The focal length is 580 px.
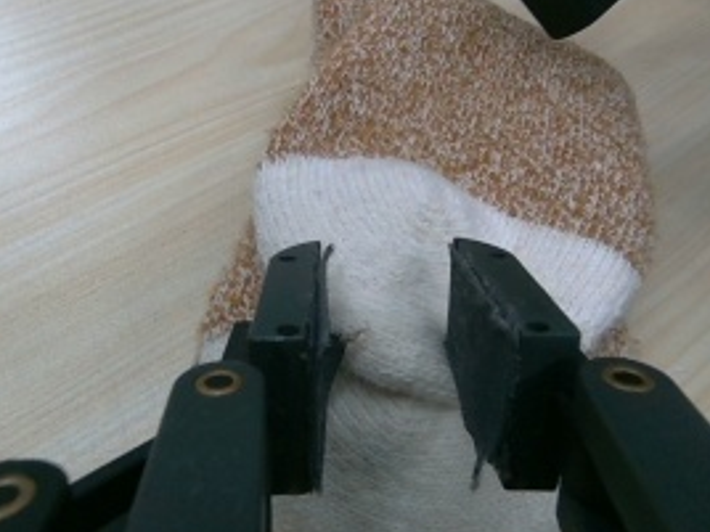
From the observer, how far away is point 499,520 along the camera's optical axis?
104mm

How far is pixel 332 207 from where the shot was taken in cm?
12.9

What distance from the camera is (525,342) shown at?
73mm

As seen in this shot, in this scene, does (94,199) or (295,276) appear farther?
(94,199)

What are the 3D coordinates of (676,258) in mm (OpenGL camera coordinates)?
(114, 3, -205)

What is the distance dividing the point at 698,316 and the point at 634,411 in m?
0.152

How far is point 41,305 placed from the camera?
16.3cm

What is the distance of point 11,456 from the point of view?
0.460ft

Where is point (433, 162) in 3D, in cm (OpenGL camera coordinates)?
(2.1, 2.8, -15.7)

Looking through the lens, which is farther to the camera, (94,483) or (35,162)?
(35,162)

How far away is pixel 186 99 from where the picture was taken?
0.218 meters

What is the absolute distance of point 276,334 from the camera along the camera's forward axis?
7.5 centimetres

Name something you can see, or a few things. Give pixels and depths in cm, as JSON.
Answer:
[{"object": "sock", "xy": [467, 117], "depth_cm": 17.1}]

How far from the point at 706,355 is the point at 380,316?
0.131 metres

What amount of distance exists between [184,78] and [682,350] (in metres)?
0.203

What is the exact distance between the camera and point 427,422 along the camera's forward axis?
0.340ft

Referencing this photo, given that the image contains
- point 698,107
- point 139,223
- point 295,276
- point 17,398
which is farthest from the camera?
point 698,107

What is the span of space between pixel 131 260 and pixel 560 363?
0.140 m
